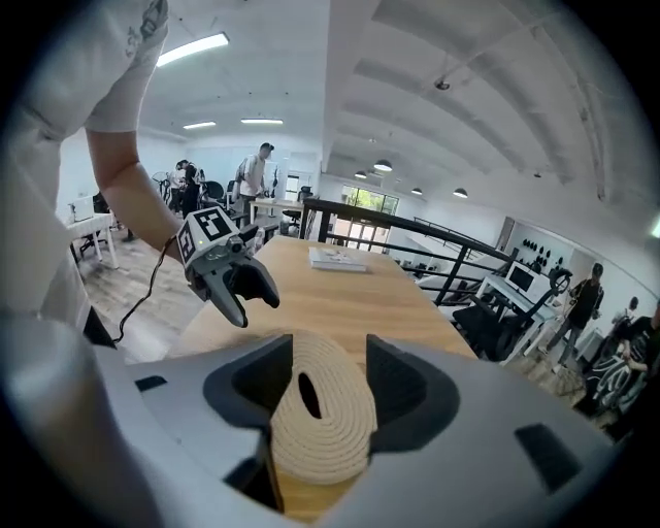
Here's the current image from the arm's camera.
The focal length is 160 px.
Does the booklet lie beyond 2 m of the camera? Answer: Nope.
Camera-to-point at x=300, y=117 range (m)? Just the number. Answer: 3.79
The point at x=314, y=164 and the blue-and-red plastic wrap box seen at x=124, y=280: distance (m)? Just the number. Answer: Blue-and-red plastic wrap box not found.
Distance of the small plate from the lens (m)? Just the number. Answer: Small plate not found.
